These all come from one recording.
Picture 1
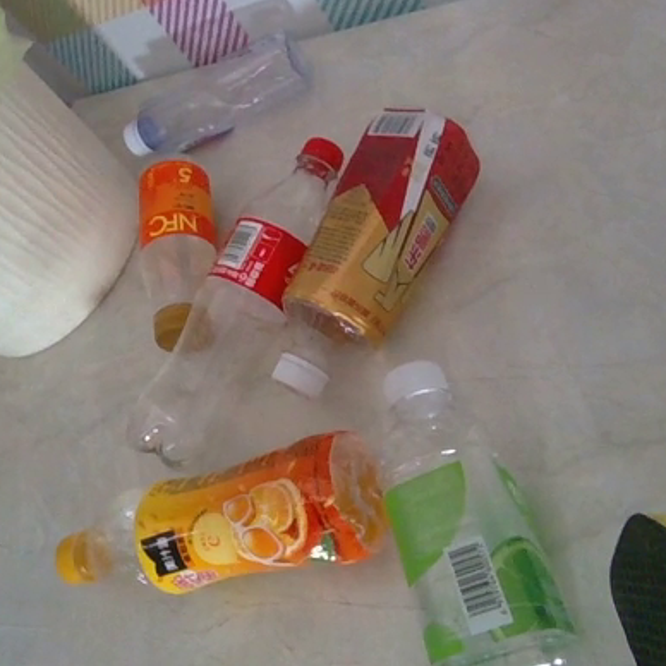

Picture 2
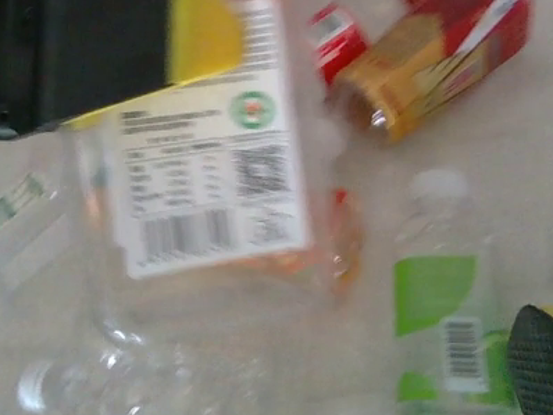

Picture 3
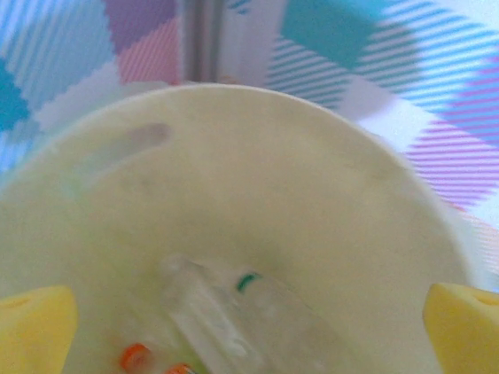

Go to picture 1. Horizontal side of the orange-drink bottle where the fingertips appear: left
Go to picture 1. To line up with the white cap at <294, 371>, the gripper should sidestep right.
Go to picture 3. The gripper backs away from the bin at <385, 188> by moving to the left.
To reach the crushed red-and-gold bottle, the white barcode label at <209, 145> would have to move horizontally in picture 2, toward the right.
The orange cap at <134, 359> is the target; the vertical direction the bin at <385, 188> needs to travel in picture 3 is down.
